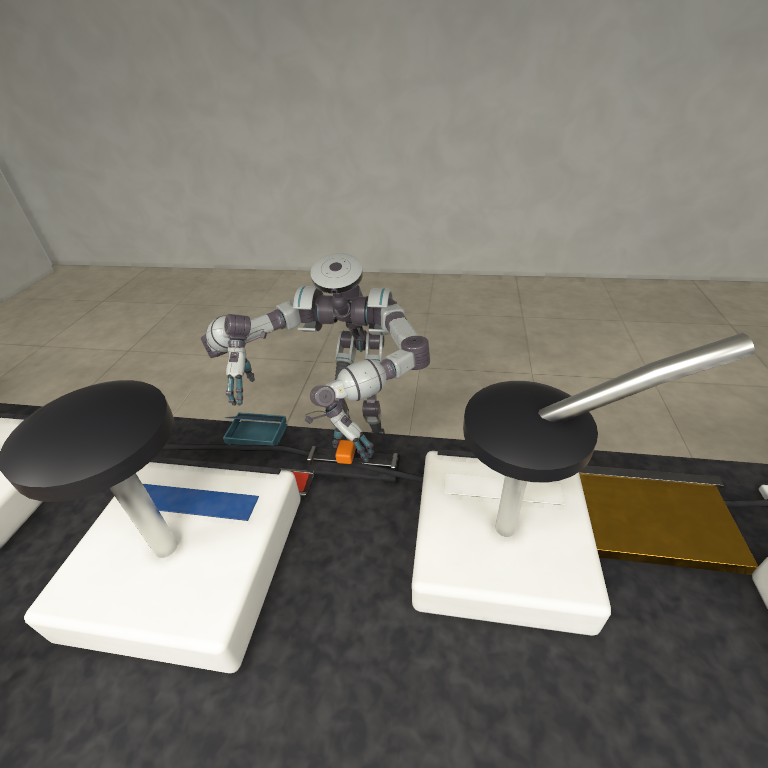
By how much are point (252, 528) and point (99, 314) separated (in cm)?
435.5

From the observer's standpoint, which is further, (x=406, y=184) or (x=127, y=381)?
(x=406, y=184)

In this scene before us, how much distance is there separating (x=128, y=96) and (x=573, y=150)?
4354 mm

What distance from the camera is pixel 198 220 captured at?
5.078 metres

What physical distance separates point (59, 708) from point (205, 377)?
2.768 m

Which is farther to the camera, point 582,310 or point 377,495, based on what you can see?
point 582,310

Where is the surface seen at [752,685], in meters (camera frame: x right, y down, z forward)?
(0.941, 0.770, 1.124)

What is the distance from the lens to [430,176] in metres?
4.400

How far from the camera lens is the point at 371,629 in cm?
127.2

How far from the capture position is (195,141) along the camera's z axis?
14.891 ft

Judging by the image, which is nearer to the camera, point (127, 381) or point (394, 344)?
point (127, 381)

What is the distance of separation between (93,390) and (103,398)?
0.051 metres

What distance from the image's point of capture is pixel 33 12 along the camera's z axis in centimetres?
405.0

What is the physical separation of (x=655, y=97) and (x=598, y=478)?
12.549 feet

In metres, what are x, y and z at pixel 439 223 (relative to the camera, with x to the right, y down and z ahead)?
(0.589, -1.704, 4.675)

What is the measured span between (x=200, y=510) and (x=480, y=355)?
9.225 ft

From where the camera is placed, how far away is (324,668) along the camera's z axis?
1199 millimetres

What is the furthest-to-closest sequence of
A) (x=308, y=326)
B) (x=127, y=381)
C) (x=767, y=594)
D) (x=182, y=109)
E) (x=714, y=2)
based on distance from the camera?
(x=182, y=109) → (x=714, y=2) → (x=308, y=326) → (x=767, y=594) → (x=127, y=381)

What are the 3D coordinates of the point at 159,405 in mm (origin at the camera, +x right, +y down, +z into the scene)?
(-529, 51, 1037)

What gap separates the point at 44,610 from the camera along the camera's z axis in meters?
1.186

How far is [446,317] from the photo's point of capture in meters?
4.271

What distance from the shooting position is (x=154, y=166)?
476.6cm

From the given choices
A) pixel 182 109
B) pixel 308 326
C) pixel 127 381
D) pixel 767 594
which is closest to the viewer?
pixel 127 381
